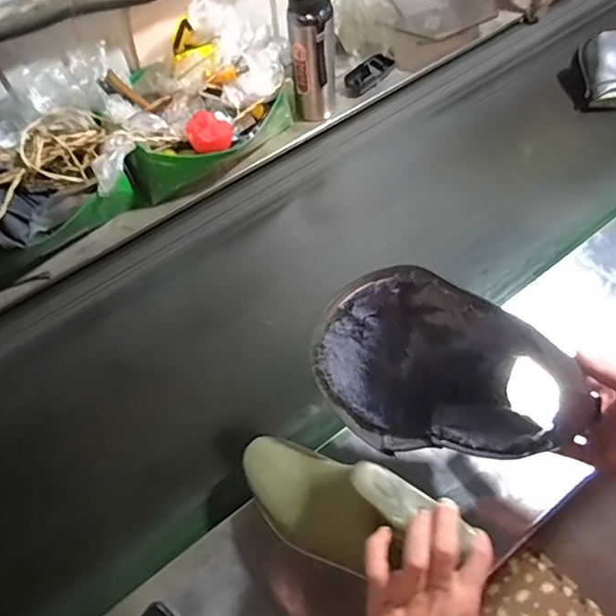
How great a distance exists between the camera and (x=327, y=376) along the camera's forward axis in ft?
1.89

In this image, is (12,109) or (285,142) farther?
(285,142)

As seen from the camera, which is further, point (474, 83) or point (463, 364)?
point (474, 83)

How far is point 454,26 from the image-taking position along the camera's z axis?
113.4 cm

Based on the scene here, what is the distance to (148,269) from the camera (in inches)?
35.47

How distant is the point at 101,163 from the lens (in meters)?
0.78

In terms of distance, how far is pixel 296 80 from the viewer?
3.099ft

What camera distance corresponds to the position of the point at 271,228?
103.8 centimetres

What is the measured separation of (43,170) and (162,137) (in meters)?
0.20

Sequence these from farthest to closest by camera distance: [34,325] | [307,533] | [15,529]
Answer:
[34,325] > [15,529] > [307,533]

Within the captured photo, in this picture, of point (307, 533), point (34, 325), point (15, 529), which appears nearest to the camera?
point (307, 533)

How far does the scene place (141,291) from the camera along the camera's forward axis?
2.926 feet

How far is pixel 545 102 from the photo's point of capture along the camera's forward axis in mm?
1064

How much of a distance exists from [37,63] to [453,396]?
2.555ft

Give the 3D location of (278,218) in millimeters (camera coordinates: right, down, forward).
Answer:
(-59, -181, 1046)

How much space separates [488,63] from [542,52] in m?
0.11

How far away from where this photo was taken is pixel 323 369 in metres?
0.58

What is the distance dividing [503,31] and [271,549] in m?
1.14

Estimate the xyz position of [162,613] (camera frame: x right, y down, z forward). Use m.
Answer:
(-0.156, 0.329, 0.553)

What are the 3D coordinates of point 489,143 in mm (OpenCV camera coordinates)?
(378, -343, 1093)

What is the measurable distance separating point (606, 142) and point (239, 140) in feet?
2.34

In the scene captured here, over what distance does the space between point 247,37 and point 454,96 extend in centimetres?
46.0
